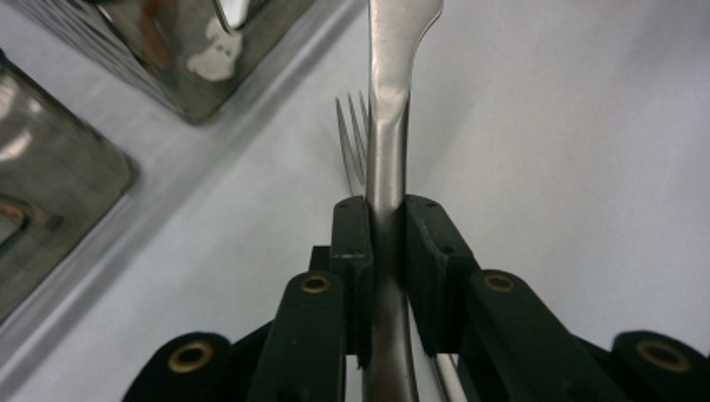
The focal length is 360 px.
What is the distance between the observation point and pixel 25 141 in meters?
0.11

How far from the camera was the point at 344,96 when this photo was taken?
18.4 centimetres

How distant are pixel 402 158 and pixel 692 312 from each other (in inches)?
6.62

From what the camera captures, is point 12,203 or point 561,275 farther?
point 561,275

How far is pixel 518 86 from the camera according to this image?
192 millimetres

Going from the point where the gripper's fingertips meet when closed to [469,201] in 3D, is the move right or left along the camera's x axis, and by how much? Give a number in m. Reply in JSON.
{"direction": "right", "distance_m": 0.045}

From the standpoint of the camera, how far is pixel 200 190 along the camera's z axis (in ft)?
0.55

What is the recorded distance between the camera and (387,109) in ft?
0.29

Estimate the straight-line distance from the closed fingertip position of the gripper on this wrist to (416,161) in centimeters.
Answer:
7.1

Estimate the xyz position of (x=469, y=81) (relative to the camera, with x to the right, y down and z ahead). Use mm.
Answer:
(60, -63, 191)

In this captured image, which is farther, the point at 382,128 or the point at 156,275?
the point at 156,275

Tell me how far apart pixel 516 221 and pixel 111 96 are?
20.5cm

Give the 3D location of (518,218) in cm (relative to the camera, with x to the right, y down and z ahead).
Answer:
(7.7, 0.8, 17.0)

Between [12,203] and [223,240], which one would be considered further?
[223,240]

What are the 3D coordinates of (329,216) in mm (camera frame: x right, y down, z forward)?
(-12, 7, 166)

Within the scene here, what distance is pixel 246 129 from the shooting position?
0.18 meters

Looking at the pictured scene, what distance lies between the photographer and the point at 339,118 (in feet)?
0.59

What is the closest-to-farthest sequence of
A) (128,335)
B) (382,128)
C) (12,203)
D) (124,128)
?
(382,128), (12,203), (128,335), (124,128)

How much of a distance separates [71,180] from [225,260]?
0.06m

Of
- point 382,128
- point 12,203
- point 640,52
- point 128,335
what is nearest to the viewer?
point 382,128

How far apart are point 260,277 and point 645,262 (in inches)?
6.93

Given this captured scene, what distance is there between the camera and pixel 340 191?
0.557ft

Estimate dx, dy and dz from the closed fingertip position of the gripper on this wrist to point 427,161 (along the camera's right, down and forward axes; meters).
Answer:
(0.026, -0.027, 0.063)

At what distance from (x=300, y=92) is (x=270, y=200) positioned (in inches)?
2.27

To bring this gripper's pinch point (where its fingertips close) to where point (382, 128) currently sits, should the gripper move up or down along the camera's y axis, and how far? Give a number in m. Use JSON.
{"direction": "up", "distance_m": 0.025}

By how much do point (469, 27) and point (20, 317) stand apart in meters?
0.25

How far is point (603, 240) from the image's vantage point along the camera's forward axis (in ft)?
0.56
